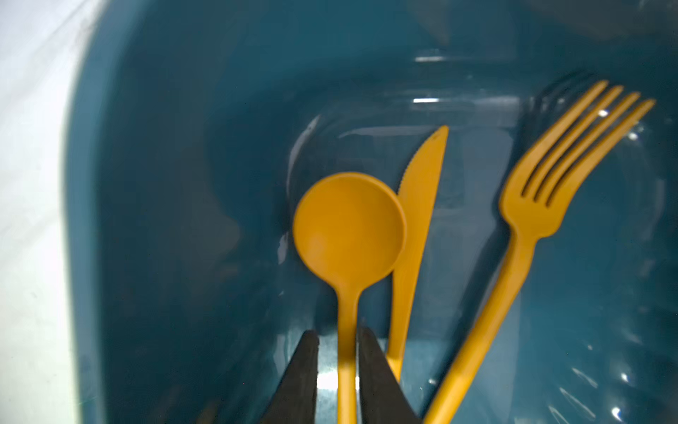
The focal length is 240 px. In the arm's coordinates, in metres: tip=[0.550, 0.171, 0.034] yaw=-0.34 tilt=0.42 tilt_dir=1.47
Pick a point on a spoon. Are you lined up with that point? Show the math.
Spoon: at (348, 227)
Going straight down, the gripper lands at: (331, 342)
Error right in the image ≈ 0.007 m
Error up in the image ≈ 0.045 m
Image right, in the arm's axes = (cos(yaw), sin(yaw)) = (cos(-0.34), sin(-0.34)) = (0.943, -0.333)
Image up, in the arm's axes = (-sin(yaw), cos(yaw)) = (0.333, 0.943)
Move = error right * image right + error up * image up = 0.007 * (0.943, -0.333) + 0.045 * (0.333, 0.943) = (0.022, 0.040) m
Goal = tip + move = (0.550, 0.171) + (0.022, 0.040) = (0.572, 0.211) m
Distance to move = sqrt(0.022^2 + 0.040^2) = 0.046 m
Lined up (within 0.02 m)? 0.046 >= 0.02, so no
